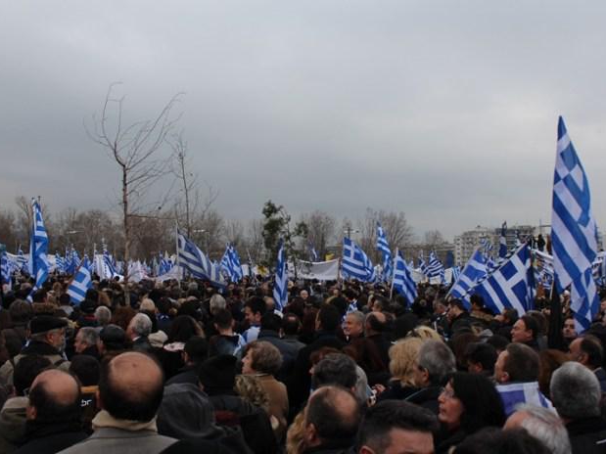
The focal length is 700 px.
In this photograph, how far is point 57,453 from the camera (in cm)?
349

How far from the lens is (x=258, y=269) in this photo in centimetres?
4587

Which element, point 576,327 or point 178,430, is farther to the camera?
point 576,327

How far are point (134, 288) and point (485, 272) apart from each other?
12760 millimetres

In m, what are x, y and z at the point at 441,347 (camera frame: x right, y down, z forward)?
(1.03, 0.91, 5.22)

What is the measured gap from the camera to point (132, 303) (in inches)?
702

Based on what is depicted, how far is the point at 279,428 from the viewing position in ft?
18.7

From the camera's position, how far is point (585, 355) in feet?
19.5

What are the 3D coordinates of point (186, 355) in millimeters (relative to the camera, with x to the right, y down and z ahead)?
(-988, 1092, 5944)

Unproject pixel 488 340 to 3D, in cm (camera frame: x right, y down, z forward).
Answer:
(180, 111, 678)

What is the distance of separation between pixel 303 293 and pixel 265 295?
135 cm

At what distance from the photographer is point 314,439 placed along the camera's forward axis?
145 inches

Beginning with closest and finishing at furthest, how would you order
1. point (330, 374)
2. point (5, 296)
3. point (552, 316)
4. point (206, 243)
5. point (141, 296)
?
point (330, 374), point (552, 316), point (5, 296), point (141, 296), point (206, 243)

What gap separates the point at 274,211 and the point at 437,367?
37.5 meters

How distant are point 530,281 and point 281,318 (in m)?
4.38

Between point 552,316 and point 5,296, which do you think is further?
point 5,296

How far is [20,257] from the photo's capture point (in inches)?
1675

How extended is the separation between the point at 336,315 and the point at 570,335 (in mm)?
3391

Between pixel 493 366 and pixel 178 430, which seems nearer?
pixel 178 430

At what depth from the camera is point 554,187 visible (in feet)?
26.5

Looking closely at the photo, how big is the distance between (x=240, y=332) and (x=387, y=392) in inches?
191

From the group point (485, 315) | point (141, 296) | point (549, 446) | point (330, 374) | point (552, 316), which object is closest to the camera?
point (549, 446)

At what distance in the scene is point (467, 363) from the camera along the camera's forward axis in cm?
597
